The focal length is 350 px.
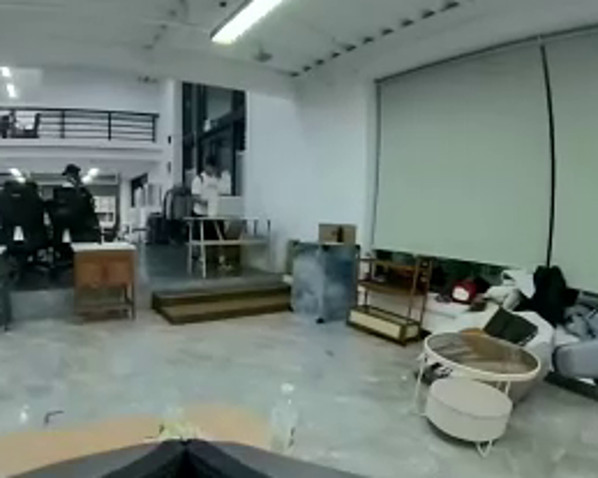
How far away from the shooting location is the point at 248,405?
1849 mm

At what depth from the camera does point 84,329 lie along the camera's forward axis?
2657mm

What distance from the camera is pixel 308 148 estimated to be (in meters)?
4.506

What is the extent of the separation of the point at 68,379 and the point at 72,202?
243.2 centimetres

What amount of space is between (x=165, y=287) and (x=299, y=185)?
7.120ft

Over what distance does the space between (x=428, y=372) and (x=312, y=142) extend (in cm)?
303.6

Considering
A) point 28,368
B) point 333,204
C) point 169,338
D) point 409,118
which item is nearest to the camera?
point 28,368

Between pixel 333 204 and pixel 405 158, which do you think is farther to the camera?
pixel 333 204

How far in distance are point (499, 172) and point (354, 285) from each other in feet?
5.672

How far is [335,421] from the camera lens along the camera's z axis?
5.881 feet

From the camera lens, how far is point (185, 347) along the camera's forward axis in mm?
2580

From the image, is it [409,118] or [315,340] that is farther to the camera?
[409,118]

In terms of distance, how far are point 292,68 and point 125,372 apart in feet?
12.742

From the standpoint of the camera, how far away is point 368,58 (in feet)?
12.028

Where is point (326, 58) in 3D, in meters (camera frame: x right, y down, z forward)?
(0.402, -2.082, 4.009)

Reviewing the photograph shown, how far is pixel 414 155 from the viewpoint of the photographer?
3611 millimetres

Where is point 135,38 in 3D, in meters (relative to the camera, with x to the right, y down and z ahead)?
(-1.501, -2.087, 3.014)

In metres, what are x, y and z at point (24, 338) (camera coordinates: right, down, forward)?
(-2.260, 0.832, 2.226)

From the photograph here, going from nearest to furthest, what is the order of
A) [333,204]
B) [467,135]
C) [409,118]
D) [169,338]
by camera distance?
[169,338] → [467,135] → [409,118] → [333,204]

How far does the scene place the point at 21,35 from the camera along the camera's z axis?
238.1 centimetres

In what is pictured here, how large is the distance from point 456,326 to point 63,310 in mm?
3597

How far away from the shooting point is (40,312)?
2.748 m

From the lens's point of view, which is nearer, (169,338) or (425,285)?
(169,338)
